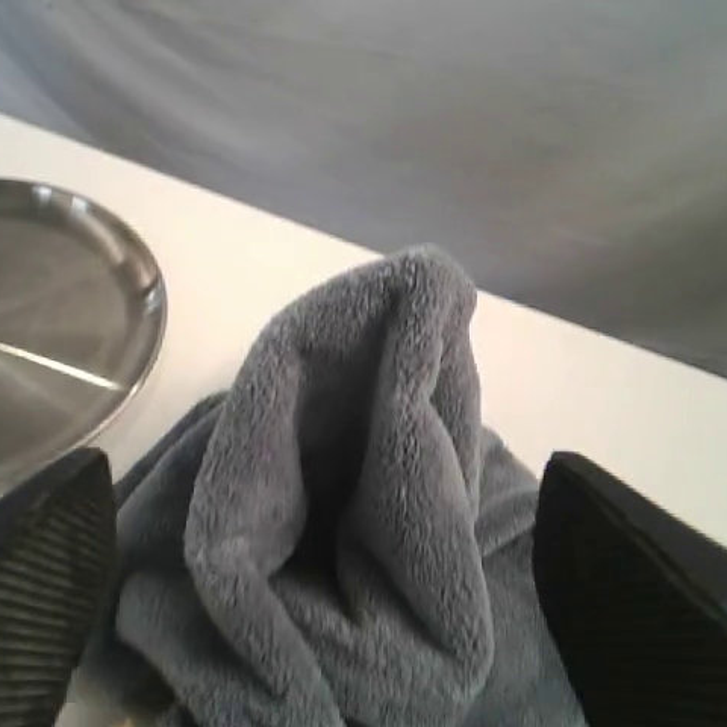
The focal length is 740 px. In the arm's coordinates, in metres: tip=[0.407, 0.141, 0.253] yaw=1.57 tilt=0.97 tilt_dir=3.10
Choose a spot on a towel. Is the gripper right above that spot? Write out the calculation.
Towel: at (326, 526)
Going straight down, the gripper lands at: (276, 720)
Gap right in the image ≈ 0.020 m
Gap up in the image ≈ 0.077 m
Image right, in the arm's axes = (cos(yaw), sin(yaw)) = (cos(1.57), sin(1.57)) = (0.001, 1.000)
Image up, in the arm's axes = (-sin(yaw), cos(yaw)) = (-1.000, 0.001)
Move = gap right × image right + gap up × image up = 0.020 × (0.001, 1.000) + 0.077 × (-1.000, 0.001) = (-0.077, 0.020) m
Target = tip + move = (0.407, 0.141) + (-0.077, 0.020) = (0.330, 0.161) m
Distance to move = √((-0.077)² + 0.020²) = 0.080 m
Lined up (within 0.02 m)? 0.080 ≥ 0.02, so no
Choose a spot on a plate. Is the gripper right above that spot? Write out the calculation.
Plate: at (0, 303)
Going straight down, the gripper lands at: (276, 720)
Gap right in the image ≈ -0.183 m
Gap up in the image ≈ 0.254 m
Image right, in the arm's axes = (cos(yaw), sin(yaw)) = (cos(1.57), sin(1.57)) = (0.001, 1.000)
Image up, in the arm's axes = (-sin(yaw), cos(yaw)) = (-1.000, 0.001)
Move = gap right × image right + gap up × image up = -0.183 × (0.001, 1.000) + 0.254 × (-1.000, 0.001) = (-0.254, -0.183) m
Target = tip + move = (0.407, 0.141) + (-0.254, -0.183) = (0.153, -0.042) m
Distance to move = √((-0.254)² + (-0.183)²) = 0.313 m
Lined up (within 0.02 m)? 0.313 ≥ 0.02, so no
